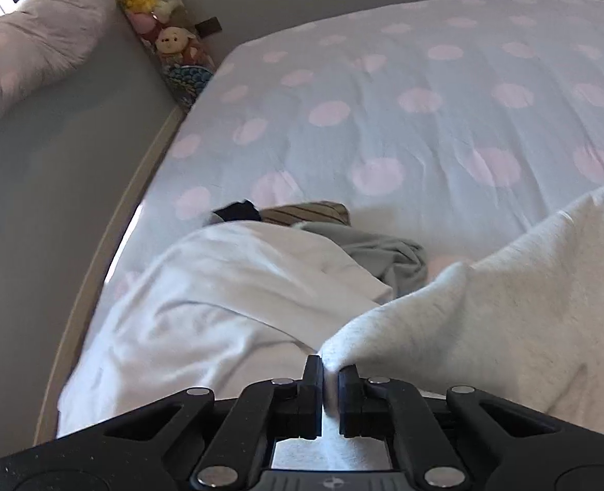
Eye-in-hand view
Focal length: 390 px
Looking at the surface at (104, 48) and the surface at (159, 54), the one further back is the surface at (159, 54).
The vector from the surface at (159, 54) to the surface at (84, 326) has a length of 129.6 cm.
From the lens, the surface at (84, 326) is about 127.1 cm away.
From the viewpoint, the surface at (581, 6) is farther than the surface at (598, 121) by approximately 23.6 cm.
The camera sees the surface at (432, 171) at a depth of 47.5 cm.
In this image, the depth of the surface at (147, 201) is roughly 66.6 cm.
